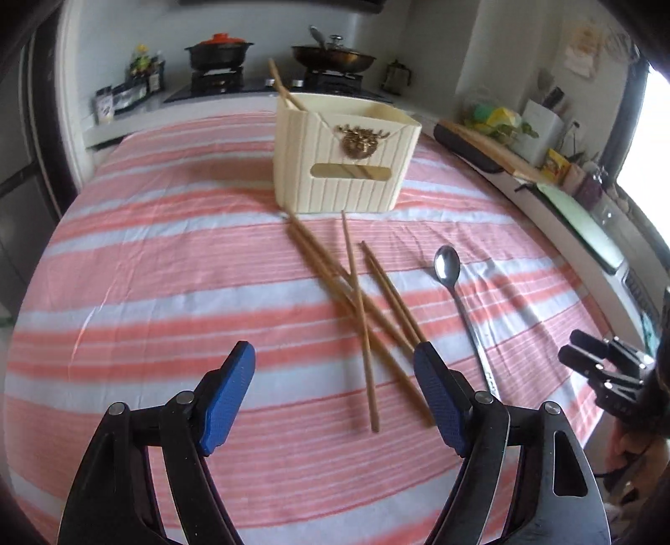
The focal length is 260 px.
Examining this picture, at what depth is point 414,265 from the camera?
0.880ft

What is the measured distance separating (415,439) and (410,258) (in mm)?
186

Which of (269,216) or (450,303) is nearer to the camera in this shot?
(450,303)

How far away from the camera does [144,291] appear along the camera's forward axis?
18.9cm

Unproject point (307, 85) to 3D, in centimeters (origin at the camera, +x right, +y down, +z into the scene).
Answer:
(-8.7, -65.1, 69.8)

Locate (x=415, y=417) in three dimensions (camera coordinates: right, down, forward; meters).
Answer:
(0.060, 0.100, 0.160)

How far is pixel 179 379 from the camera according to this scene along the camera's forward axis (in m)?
0.151

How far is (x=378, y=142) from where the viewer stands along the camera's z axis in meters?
0.244

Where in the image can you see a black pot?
(218, 50)

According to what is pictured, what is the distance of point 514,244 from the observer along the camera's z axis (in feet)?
1.137

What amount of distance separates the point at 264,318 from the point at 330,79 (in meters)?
0.903

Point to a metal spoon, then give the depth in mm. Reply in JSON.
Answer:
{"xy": [452, 285], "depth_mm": 258}

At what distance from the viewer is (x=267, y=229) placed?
0.267m

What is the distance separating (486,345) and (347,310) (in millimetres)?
141

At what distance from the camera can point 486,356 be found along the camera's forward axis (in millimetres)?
203

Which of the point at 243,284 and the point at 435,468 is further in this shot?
the point at 243,284

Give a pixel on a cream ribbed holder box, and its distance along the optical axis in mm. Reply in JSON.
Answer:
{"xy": [339, 164], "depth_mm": 256}

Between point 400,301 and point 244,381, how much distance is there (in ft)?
0.537

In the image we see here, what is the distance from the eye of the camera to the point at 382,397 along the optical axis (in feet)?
0.553

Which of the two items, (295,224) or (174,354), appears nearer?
(174,354)
